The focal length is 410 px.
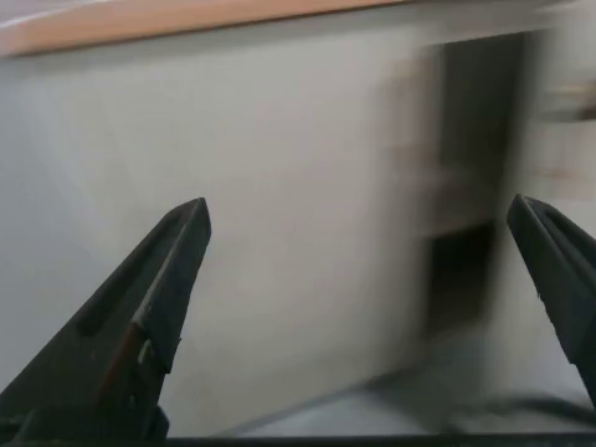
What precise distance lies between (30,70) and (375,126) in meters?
0.347

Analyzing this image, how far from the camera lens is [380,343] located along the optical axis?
0.720 metres

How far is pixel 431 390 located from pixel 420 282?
288 mm

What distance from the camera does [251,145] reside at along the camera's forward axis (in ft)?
1.495

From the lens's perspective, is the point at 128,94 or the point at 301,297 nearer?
the point at 128,94

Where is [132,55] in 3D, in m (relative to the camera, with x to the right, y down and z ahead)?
(-0.148, -0.151, 0.376)

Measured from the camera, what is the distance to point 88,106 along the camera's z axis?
38.6 centimetres

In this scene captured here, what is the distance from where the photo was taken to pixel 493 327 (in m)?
0.822

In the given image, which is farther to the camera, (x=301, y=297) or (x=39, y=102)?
(x=301, y=297)

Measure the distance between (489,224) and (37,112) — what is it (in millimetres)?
622

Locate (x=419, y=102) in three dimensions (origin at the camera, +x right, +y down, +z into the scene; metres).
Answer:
(0.152, -0.151, 0.494)

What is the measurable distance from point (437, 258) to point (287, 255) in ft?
0.874

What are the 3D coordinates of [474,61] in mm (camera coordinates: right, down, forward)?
(221, -202, 486)

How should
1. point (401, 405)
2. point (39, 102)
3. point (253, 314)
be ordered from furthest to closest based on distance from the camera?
point (401, 405) → point (253, 314) → point (39, 102)

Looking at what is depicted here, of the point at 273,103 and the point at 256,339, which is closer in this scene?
the point at 273,103

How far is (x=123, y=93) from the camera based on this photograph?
390 mm

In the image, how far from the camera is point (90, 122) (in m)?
0.393

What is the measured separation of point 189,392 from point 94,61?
47.6cm

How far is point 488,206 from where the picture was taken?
62.8 centimetres

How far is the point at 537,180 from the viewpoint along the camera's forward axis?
0.628m

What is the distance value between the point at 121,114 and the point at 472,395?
0.794 meters

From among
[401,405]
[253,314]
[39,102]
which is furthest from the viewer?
[401,405]

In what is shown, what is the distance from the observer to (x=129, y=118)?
403 millimetres
